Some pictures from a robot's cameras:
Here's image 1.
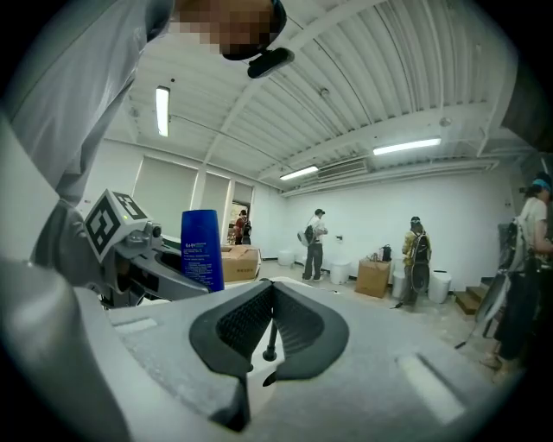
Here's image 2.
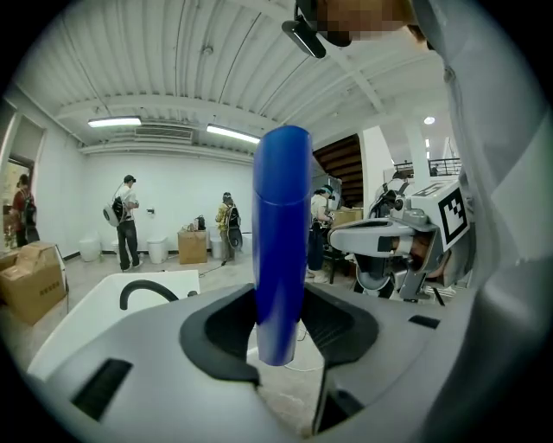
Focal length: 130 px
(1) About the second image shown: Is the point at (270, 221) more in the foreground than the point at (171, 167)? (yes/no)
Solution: Yes.
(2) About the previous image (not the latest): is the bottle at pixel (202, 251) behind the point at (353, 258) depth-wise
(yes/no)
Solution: No.
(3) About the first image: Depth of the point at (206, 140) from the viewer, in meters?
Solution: 2.51 meters.
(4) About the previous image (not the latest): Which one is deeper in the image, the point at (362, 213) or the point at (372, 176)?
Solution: The point at (362, 213).
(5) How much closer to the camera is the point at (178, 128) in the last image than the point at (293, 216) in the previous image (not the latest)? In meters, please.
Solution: 2.83 meters.
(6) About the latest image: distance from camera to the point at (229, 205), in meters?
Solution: 2.57 meters.
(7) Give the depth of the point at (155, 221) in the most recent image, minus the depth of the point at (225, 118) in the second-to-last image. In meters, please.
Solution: 0.53 meters.
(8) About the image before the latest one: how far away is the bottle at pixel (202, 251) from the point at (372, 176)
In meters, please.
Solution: 3.42 meters.
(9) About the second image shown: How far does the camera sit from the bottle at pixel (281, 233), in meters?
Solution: 0.06 meters.
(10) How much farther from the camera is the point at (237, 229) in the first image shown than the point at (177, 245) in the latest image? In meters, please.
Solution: 1.06 meters.
